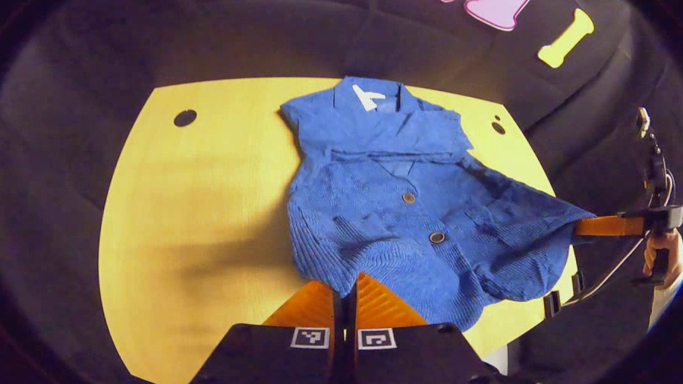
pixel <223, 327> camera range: 26 centimetres
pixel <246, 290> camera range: 30 centimetres
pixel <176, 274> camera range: 28 centimetres
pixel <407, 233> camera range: 37 centimetres
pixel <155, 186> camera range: 35 centimetres
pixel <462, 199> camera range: 43 centimetres
